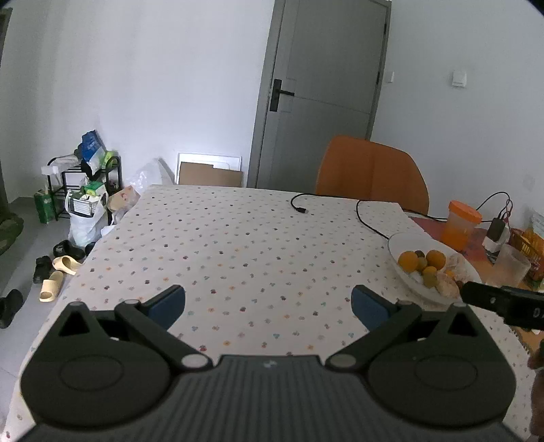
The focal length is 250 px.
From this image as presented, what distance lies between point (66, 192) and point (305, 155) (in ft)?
6.583

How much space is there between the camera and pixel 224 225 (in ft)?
1.522

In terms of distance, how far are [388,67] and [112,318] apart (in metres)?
2.069

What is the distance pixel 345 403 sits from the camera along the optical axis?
4.3 centimetres

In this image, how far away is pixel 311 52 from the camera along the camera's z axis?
4.752 ft

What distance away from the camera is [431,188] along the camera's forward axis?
115.7cm

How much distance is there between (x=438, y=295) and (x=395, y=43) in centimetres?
188.2

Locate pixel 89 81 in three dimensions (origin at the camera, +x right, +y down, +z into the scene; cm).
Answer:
(-135.9, -109.3, 128.8)

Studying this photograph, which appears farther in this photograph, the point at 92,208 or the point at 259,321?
the point at 92,208

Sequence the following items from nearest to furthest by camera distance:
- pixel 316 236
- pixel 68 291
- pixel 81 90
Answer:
pixel 68 291
pixel 316 236
pixel 81 90

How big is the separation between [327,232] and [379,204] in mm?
290

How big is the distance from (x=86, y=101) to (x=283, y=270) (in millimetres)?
2007

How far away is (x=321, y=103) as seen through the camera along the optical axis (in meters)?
1.639

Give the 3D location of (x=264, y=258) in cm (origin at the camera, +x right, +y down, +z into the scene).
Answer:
(-1.0, 4.8, 39.1)

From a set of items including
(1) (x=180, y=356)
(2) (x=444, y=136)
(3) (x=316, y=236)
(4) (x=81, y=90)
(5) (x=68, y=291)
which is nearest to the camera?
(1) (x=180, y=356)

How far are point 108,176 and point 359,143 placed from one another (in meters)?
1.708

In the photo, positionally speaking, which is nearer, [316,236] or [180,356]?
[180,356]

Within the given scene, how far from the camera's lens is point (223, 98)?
5.127 ft

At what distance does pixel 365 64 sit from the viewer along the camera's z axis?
4.948ft

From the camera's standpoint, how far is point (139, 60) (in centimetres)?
131.3

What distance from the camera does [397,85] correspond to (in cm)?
139.2

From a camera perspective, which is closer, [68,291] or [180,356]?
[180,356]

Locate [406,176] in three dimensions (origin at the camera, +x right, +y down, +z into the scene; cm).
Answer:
(52.6, -19.9, 86.9)
